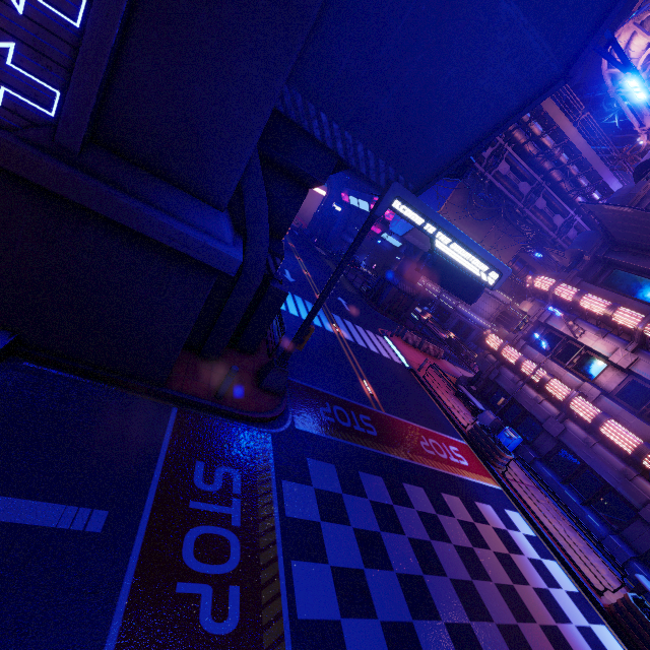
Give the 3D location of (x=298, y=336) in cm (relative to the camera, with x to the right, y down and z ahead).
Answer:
(-85, 37, 1021)

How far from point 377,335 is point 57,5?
22594 millimetres

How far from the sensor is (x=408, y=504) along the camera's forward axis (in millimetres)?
9820

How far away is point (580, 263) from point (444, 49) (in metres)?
17.9

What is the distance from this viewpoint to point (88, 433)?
6.31 meters

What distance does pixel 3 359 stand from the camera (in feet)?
21.6

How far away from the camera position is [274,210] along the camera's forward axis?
35.1 feet

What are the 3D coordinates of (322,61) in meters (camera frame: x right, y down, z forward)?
(-0.06, -6.26, 7.71)

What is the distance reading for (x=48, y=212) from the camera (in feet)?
19.6

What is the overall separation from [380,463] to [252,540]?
560 cm

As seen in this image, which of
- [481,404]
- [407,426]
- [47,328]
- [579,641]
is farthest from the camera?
[481,404]

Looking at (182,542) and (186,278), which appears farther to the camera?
(186,278)

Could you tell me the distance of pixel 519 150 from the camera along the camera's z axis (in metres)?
24.8

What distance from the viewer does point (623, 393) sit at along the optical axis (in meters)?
16.0

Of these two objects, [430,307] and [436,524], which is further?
[430,307]

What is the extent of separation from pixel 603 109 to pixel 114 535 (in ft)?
268

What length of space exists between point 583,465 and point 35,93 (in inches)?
914

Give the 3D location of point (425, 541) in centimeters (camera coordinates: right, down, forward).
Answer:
(272, 589, 883)

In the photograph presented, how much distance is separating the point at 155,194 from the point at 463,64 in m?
7.17

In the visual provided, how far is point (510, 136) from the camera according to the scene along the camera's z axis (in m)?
24.1

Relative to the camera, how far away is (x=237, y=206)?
336 inches

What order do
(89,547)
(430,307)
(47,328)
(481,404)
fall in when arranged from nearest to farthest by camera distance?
1. (89,547)
2. (47,328)
3. (481,404)
4. (430,307)

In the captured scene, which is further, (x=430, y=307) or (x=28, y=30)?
(x=430, y=307)
